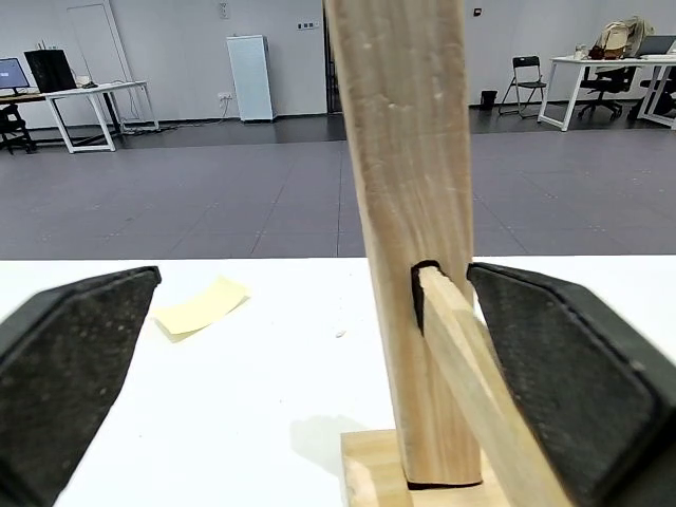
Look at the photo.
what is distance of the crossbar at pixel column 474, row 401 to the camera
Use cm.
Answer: 8.4 centimetres
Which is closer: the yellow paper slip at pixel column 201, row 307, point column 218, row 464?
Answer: Point column 218, row 464
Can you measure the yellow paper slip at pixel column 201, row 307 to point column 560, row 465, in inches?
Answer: 12.8 inches
